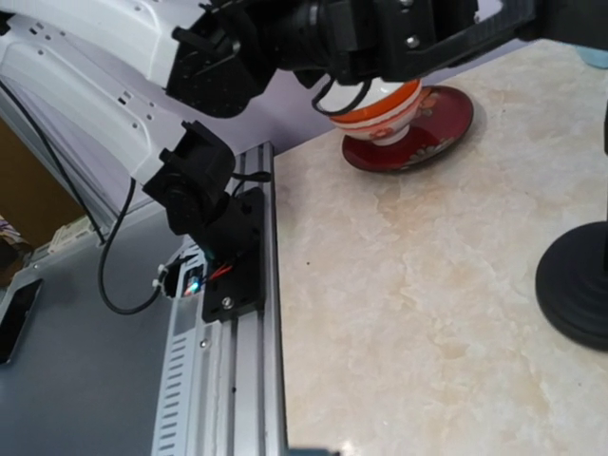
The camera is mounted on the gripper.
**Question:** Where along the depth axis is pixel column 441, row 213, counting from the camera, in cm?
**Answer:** About 45.2 cm.

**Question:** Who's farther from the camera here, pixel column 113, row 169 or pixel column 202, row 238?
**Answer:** Pixel column 113, row 169.

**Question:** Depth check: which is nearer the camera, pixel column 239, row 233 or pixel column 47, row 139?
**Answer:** Pixel column 239, row 233.

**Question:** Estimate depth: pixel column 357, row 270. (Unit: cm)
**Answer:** About 45.1 cm.

